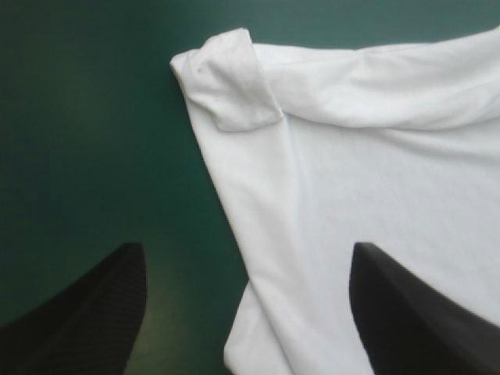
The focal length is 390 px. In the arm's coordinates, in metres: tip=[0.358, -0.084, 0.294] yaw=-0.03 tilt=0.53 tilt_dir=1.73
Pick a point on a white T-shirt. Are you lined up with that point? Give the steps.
White T-shirt: pixel (333, 148)
Spot straight below the gripper: (276, 243)
Error right in the picture: about 0.051 m
Error up in the picture: about 0.075 m
Picture right, in the arm's axes = (cos(yaw), sin(yaw)) = (cos(-0.03), sin(-0.03)) = (1.000, -0.030)
Picture up, in the arm's axes = (-sin(yaw), cos(yaw)) = (0.030, 1.000)
Move = error right * picture right + error up * picture up = 0.051 * (1.000, -0.030) + 0.075 * (0.030, 1.000) = (0.053, 0.073) m
Target = tip + move = (0.358, -0.084) + (0.053, 0.073) = (0.411, -0.011) m
Length of the move = sqrt(0.053^2 + 0.073^2) = 0.090 m
Lined up (within 0.02 m)? 0.090 >= 0.02, so no
